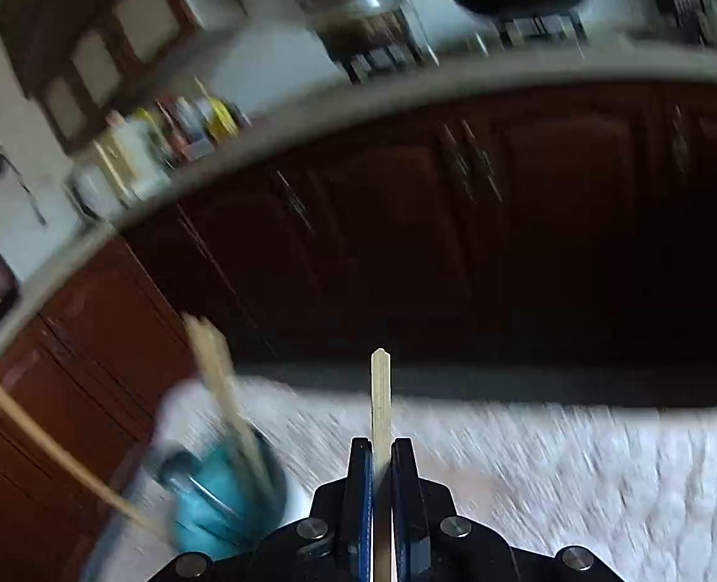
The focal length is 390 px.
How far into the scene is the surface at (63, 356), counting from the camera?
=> approximately 99.2 cm
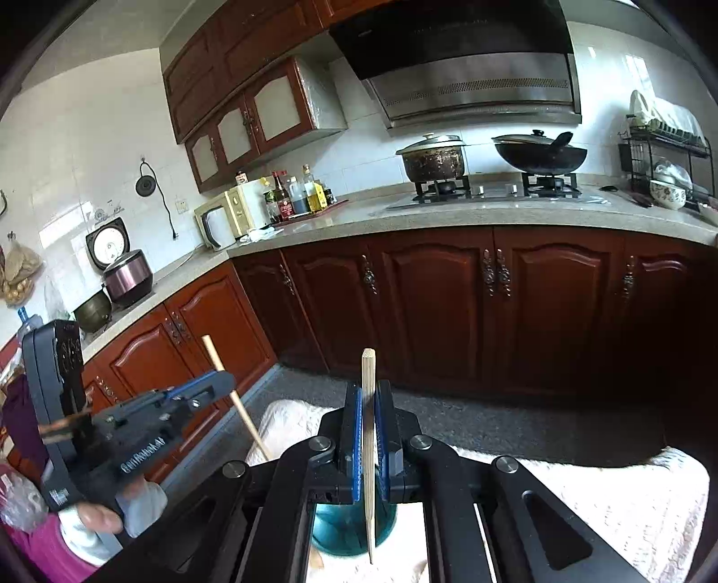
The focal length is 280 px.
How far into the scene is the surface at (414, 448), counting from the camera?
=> approximately 7.7 cm
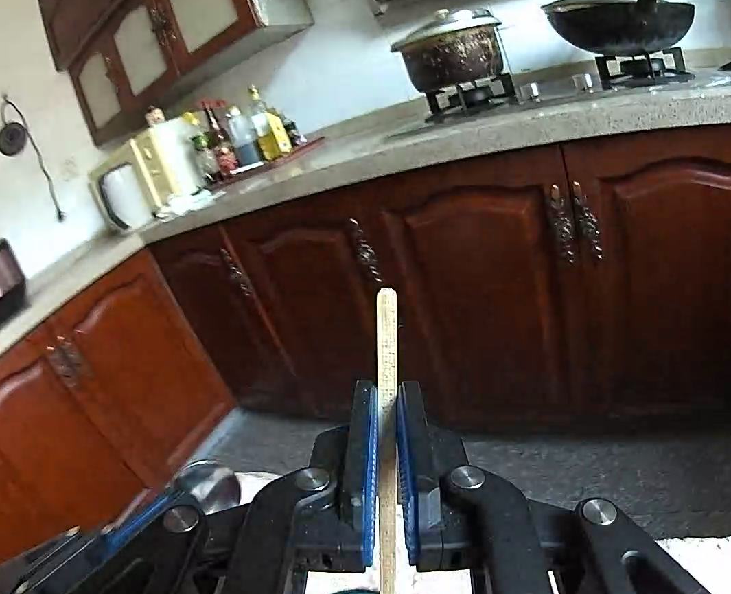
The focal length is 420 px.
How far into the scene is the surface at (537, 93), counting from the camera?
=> approximately 67.4 cm
